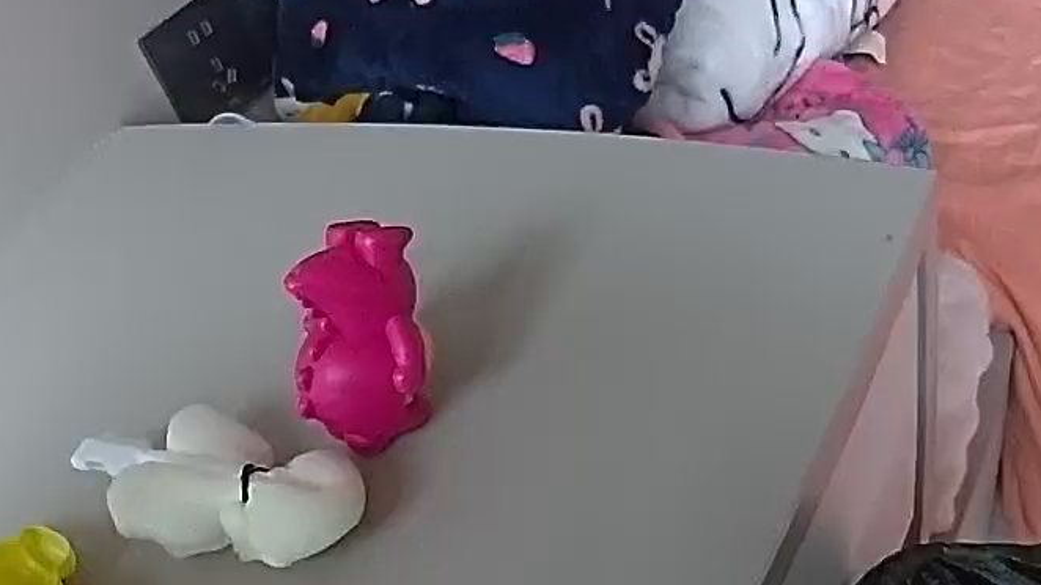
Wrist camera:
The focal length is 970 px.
If I put my fingers on the left side of the pink toy @ (362, 354), from the camera's view, are they between the pink toy @ (362, 354) and the white toy @ (197, 496)?
Answer:
yes
Facing the same way as the lens, would the white toy @ (197, 496) be off to your left or right?
Answer:
left
Would a line sliding down from the top of the photo reach the pink toy @ (362, 354) before the white toy @ (197, 496)?
Answer:
yes
Scanning this image left to right, as in English, would you reach the pink toy @ (362, 354) after or before the centre?
Answer:
before
